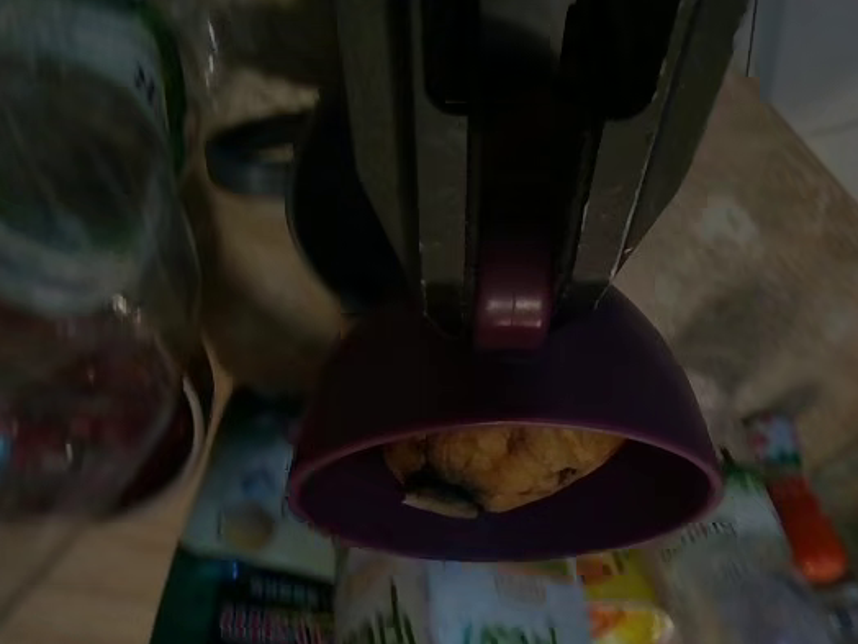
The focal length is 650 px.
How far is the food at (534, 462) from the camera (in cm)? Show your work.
Actual span ≈ 5.3 cm
Endpoints: (402, 482), (614, 451)
Apparent span = √((614 − 402)² + (482 − 451)²) = 214 px
Depth = focal length × actual span / apparent span = 650 × 5.3 / 214 = 16.1 cm
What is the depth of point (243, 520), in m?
0.292
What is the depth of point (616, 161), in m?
0.066
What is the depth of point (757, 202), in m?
0.267
